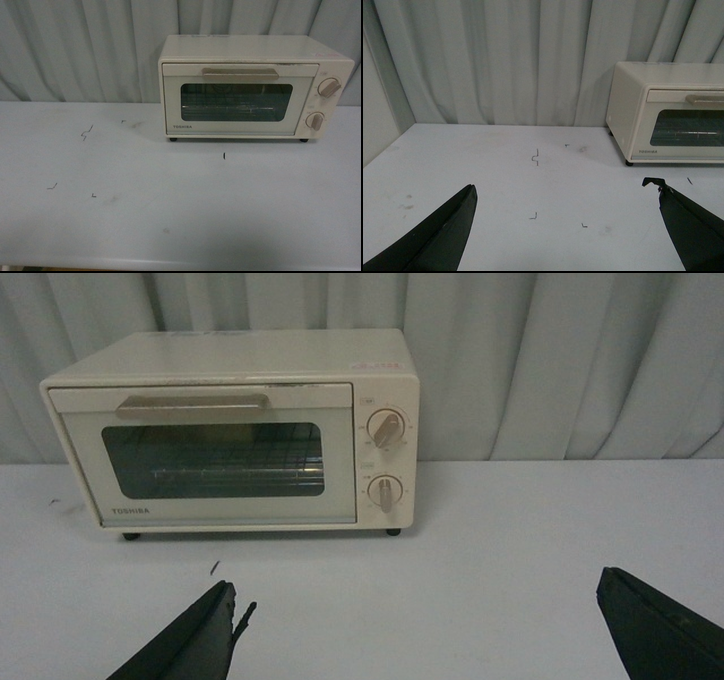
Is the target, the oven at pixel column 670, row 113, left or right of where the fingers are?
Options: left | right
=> right
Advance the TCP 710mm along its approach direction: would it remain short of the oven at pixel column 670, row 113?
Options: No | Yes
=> No
